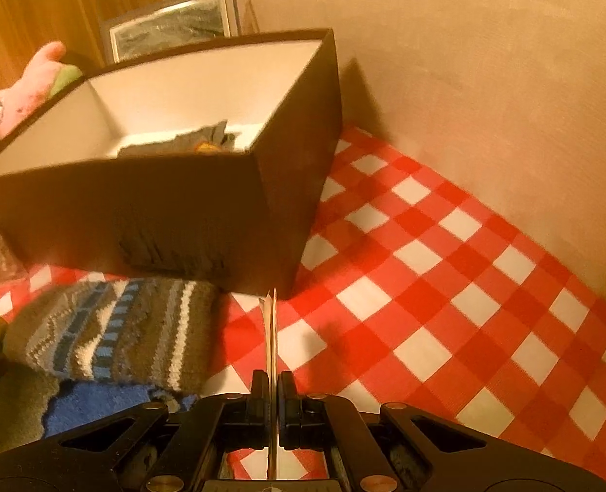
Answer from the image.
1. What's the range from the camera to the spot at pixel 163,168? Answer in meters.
The depth is 0.174 meters.
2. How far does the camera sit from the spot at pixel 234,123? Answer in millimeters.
About 422 millimeters.
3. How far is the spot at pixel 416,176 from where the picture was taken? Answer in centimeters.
Roughly 32.2 centimeters.
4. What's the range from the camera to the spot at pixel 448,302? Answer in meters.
Depth: 0.226 meters.
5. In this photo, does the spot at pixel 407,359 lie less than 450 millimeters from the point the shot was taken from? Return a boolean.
True
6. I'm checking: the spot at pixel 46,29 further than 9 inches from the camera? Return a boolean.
True
